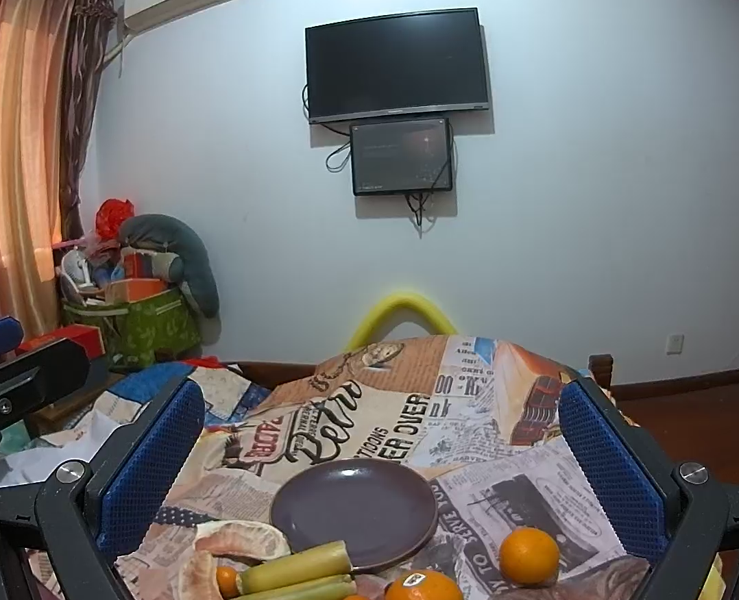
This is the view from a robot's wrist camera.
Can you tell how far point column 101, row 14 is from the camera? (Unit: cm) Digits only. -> 161.6
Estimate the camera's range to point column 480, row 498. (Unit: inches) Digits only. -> 18.6
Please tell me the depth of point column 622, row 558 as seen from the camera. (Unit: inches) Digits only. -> 13.0
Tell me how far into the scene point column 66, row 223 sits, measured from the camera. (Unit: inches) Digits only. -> 70.3
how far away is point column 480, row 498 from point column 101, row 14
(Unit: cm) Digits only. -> 271.6
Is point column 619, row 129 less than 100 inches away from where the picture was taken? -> Yep
